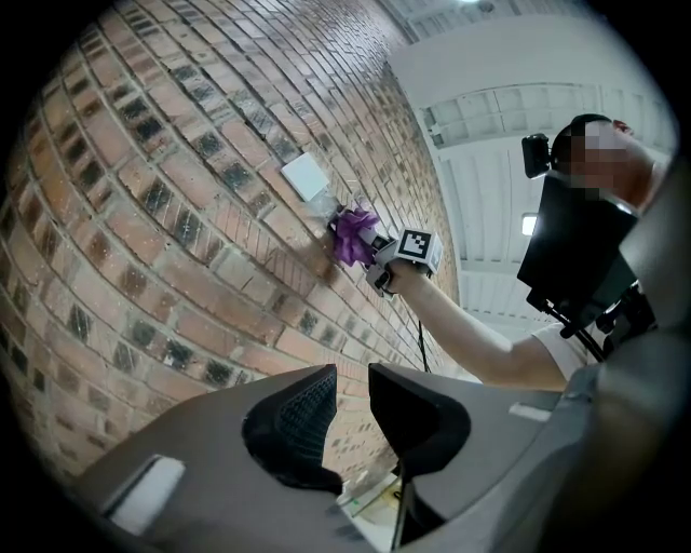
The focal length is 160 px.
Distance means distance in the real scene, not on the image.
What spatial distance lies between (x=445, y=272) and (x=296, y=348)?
1238 mm

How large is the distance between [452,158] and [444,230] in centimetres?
59.5

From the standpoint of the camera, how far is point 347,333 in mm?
461

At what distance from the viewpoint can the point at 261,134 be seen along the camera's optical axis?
0.811 ft

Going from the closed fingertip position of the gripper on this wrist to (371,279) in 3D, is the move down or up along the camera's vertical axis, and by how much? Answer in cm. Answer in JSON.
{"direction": "up", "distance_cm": 4.7}

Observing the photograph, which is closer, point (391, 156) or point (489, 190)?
point (391, 156)

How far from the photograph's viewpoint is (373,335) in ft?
1.819

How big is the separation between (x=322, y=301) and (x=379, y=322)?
0.277m

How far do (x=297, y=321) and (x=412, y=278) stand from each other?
260mm

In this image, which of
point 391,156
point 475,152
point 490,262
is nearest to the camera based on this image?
point 391,156

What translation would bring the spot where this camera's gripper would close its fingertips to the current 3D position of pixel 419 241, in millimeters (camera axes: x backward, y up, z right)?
(-171, 117, 125)

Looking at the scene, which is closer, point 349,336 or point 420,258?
point 420,258

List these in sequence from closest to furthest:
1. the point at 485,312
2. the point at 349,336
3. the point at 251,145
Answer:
the point at 251,145 < the point at 349,336 < the point at 485,312

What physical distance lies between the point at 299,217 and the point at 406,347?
78.5cm

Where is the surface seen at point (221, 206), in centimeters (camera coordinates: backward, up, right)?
(-22.8, 11.9, -21.5)

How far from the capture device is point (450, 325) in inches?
9.87

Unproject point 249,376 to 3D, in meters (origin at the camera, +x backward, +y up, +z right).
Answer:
(-0.274, -0.206, -0.199)

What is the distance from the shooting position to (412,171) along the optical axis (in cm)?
69.9

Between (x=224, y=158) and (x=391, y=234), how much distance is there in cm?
53.9

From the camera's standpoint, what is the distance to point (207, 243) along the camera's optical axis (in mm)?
220

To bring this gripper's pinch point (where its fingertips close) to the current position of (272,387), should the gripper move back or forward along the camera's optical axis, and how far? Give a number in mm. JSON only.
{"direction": "back", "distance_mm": 42}

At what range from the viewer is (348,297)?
0.452 meters

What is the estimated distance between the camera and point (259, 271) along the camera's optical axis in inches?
11.21

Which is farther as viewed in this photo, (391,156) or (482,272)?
(482,272)

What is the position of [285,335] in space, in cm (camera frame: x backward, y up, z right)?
(-32.9, -12.9, -13.3)

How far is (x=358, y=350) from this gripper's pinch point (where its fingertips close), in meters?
0.442

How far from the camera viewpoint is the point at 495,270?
5.096ft
